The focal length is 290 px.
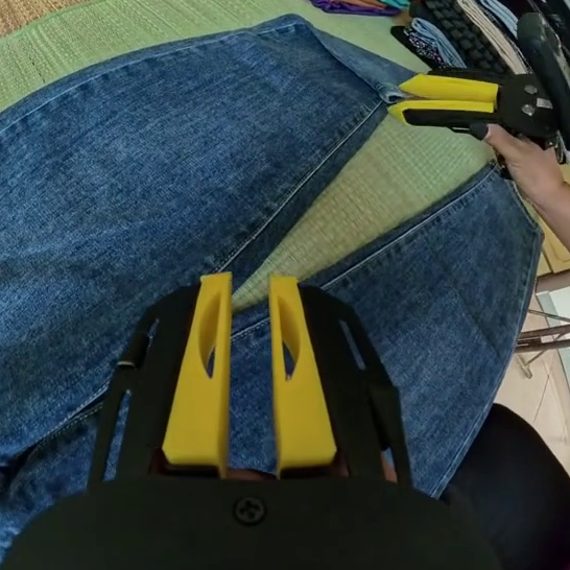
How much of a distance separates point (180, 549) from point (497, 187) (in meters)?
0.667

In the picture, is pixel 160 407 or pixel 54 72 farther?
pixel 54 72

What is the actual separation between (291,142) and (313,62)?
0.197 m

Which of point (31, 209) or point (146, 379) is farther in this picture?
point (31, 209)

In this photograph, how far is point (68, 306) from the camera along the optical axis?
19.1 cm

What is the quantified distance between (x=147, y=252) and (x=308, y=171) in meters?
0.194

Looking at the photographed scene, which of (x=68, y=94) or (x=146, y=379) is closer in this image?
(x=146, y=379)

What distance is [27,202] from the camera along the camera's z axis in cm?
19.3

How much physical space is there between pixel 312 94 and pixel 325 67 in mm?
91

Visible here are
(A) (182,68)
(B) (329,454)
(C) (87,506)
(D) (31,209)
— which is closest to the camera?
(C) (87,506)

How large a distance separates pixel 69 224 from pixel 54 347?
0.343ft

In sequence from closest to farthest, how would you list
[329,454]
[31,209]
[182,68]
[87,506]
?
[87,506] < [329,454] < [31,209] < [182,68]

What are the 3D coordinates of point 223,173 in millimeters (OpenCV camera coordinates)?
(-59, -111, 275)

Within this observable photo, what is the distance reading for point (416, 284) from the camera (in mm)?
322

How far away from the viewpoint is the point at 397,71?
1.556ft

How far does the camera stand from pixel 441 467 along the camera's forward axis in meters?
0.279

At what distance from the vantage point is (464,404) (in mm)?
309

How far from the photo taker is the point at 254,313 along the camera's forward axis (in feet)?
0.808

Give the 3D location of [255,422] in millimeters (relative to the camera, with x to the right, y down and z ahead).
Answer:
(-22, 110, 220)

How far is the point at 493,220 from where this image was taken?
1.431 feet

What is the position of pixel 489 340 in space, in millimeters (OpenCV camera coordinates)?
(284, 75, 350)

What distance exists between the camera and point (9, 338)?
0.535ft

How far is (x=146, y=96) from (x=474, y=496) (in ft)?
2.106
